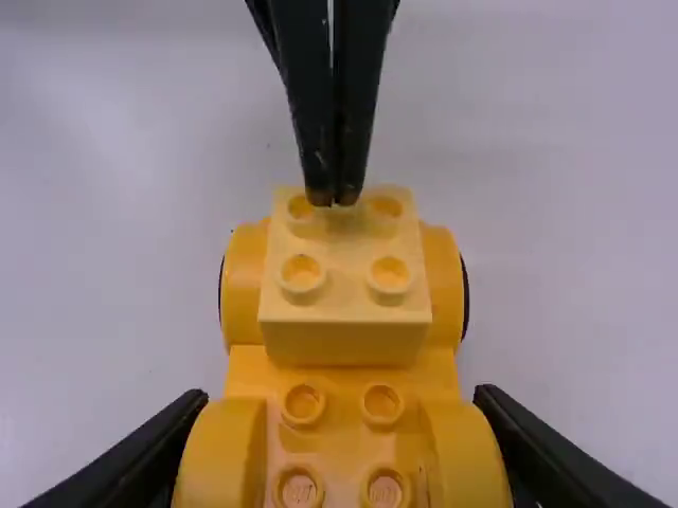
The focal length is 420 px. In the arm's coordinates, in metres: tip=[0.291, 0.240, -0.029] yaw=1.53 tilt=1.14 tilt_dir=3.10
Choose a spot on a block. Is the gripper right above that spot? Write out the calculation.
Block: at (345, 291)
Going straight down, the gripper lands at: (343, 411)
Error right in the picture ≈ 0.000 m
Error up in the picture ≈ 0.013 m
Picture right, in the arm's axes = (cos(yaw), sin(yaw)) = (cos(1.53), sin(1.53)) = (0.041, 0.999)
Picture up, in the arm's axes = (-sin(yaw), cos(yaw)) = (-0.999, 0.041)
Move = error right · picture right + error up · picture up = 0.000 · (0.041, 0.999) + 0.013 · (-0.999, 0.041) = (-0.013, 0.001) m
Goal = tip + move = (0.291, 0.240) + (-0.013, 0.001) = (0.278, 0.241) m
Length of the move = √((-0.013)² + 0.001²) = 0.013 m
Lined up (within 0.02 m)? 0.013 < 0.02, so yes
